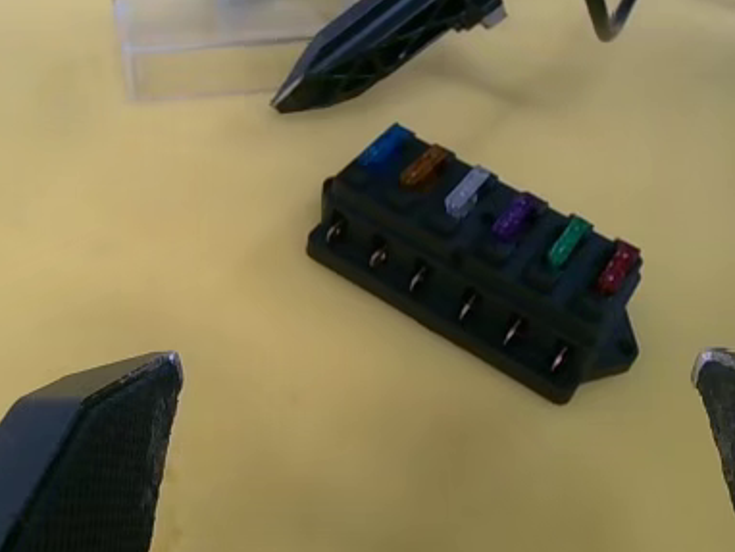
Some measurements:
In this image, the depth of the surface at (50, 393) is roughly 0.08 m.
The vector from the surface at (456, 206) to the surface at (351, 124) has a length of 0.08 m.
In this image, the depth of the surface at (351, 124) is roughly 0.27 m.
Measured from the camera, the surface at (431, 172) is 0.22 m away.
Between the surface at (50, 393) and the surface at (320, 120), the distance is 0.21 m.
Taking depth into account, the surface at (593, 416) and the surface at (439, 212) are 0.07 m apart.
